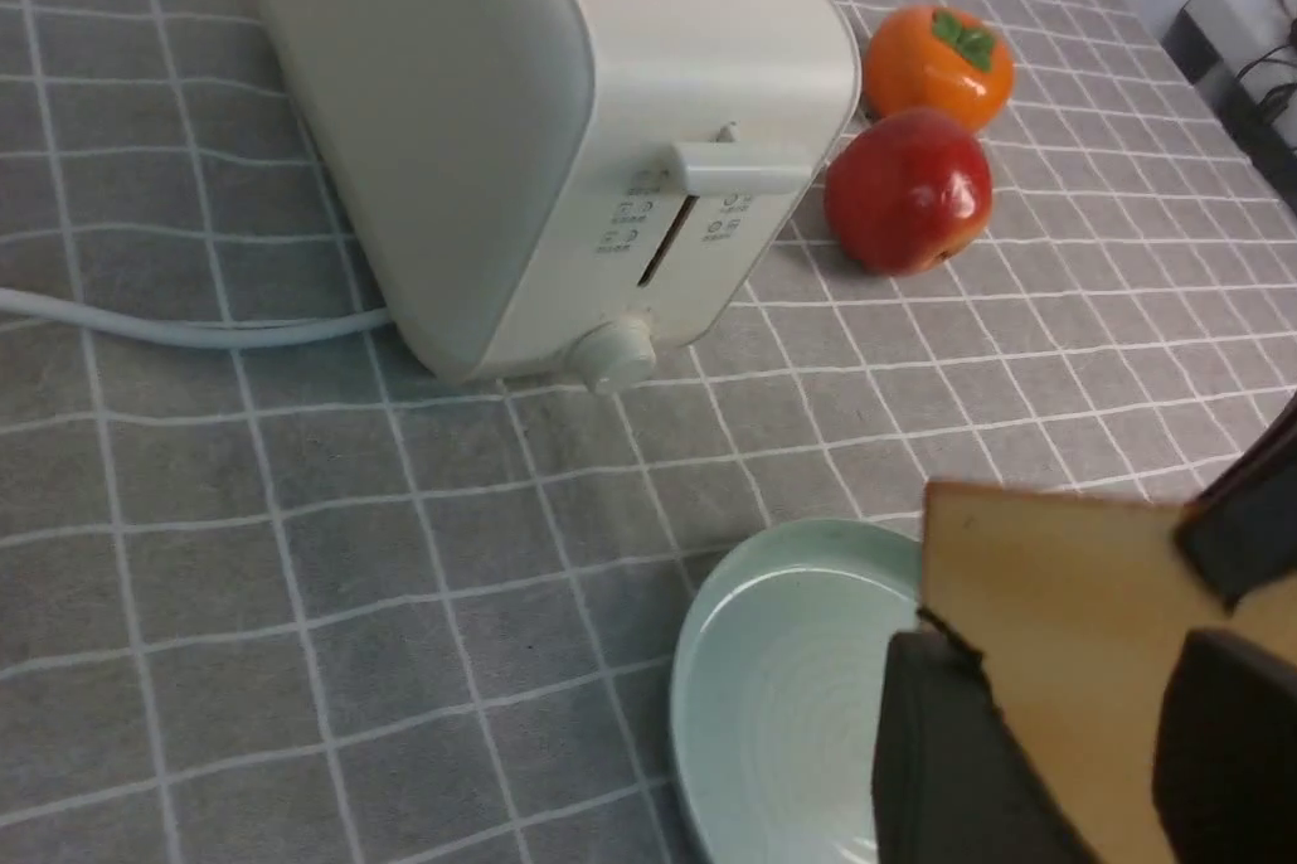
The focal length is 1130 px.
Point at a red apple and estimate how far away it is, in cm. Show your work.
Position in the image: (906, 190)
Edge pixels: (837, 240), (981, 145)
Size in pixels = √((981 − 837)² + (240 − 145)²) = 173 px
True size ≈ 7.9 cm
Distance from the camera = focal length × true size / size in pixels = 1130 × 7.9 / 173 = 51.6 cm
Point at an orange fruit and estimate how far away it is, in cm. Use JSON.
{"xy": [938, 63], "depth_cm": 61.5}
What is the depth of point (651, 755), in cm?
39.1
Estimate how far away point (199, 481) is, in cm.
37.0
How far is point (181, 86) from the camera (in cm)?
44.3
